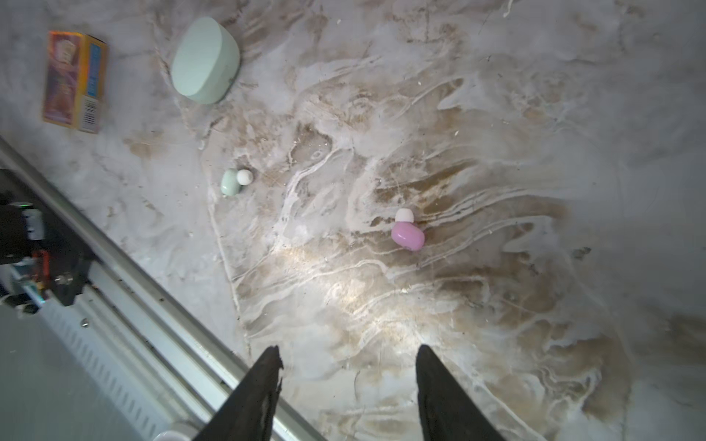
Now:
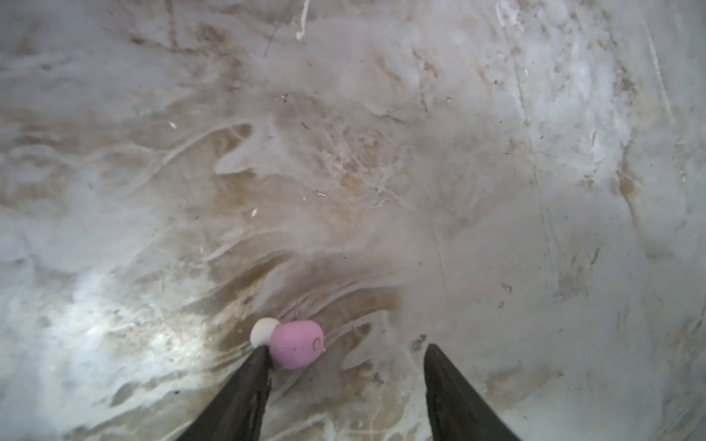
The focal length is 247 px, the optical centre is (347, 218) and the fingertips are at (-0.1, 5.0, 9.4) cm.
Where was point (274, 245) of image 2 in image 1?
[465, 154]
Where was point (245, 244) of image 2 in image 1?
[448, 152]
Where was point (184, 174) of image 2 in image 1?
[421, 109]
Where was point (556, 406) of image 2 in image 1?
out of view
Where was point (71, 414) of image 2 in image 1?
[355, 224]
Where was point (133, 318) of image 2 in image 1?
[385, 184]
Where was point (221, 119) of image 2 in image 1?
[445, 77]
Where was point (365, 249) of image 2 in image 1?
[537, 165]
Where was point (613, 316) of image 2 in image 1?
out of view
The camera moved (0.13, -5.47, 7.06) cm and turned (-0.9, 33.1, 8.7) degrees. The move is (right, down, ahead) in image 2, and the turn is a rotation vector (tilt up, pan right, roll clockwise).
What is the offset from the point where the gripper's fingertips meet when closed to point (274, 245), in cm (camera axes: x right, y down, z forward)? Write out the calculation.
Match in image 1: (465, 154)
Lens distortion: small, but non-square pixels can throw off triangulation
Estimated depth: about 10.1 cm
Right of the camera = (x - centre x) * depth / focal length = (274 - 347) * 10.1 / 247 = -3.0 cm
Down from the camera = (y - centre y) * depth / focal length = (245 - 218) * 10.1 / 247 = 1.1 cm
From the fingertips = (right, down, depth) - fingertips = (-3.0, 1.1, 10.1) - (-0.1, 5.0, 9.4) = (-2.9, -3.9, 0.7) cm
Between the fingers? no
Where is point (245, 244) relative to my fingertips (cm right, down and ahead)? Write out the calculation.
Match in image 1: (448, 152)
Lens distortion: small, but non-square pixels can throw off triangulation
Estimated depth: about 9.8 cm
Right of the camera = (x - centre x) * depth / focal length = (245 - 347) * 9.8 / 247 = -4.0 cm
Down from the camera = (y - centre y) * depth / focal length = (244 - 218) * 9.8 / 247 = 1.0 cm
From the fingertips = (right, down, depth) - fingertips = (-4.0, 1.0, 9.8) - (-0.1, 5.0, 9.4) = (-3.9, -4.0, 0.4) cm
Between the fingers? no
